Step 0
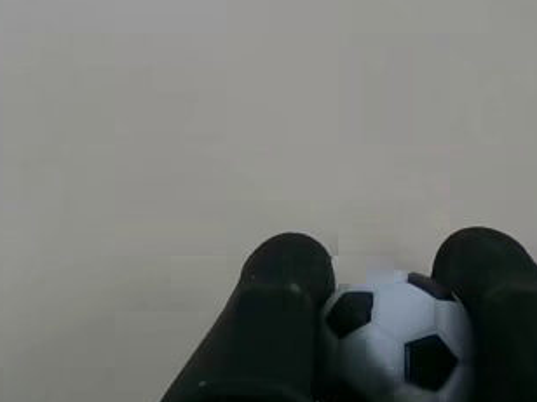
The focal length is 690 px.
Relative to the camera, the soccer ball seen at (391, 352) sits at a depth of 7.4 centimeters.
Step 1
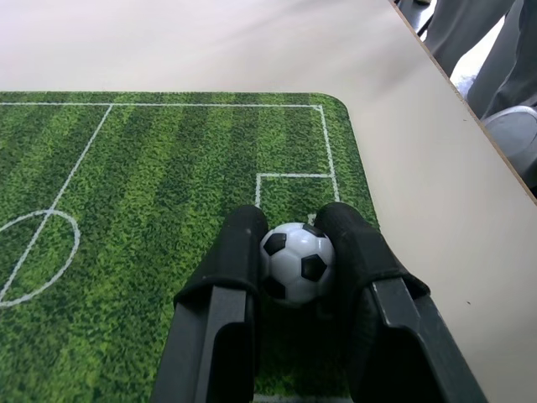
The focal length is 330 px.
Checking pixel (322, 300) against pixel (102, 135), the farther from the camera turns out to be pixel (102, 135).
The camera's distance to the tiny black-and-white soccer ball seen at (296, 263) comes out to 7.6 centimeters.
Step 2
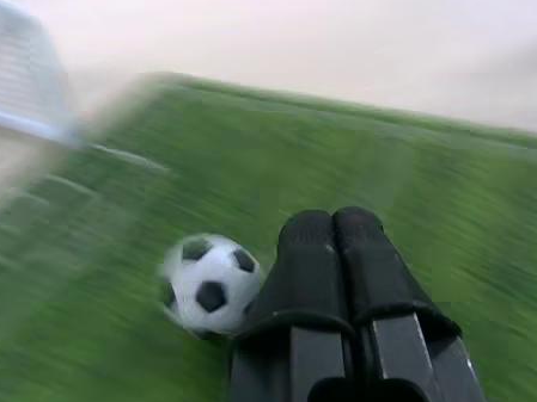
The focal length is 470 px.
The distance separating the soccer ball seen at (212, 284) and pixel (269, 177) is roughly 6.3 centimeters.
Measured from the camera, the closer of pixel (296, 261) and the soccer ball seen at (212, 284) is pixel (296, 261).
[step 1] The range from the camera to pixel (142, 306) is 9.5 centimeters.
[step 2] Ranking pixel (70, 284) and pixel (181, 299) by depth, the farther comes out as pixel (70, 284).
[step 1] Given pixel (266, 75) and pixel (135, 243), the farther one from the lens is pixel (266, 75).
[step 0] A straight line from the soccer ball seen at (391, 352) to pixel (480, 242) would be 2.2 centimeters long.
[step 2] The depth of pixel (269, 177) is 16.8 centimeters.
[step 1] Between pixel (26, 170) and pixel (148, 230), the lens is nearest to pixel (148, 230).
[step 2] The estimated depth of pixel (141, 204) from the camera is 16.8 centimeters.
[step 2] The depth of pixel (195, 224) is 15.5 centimeters.
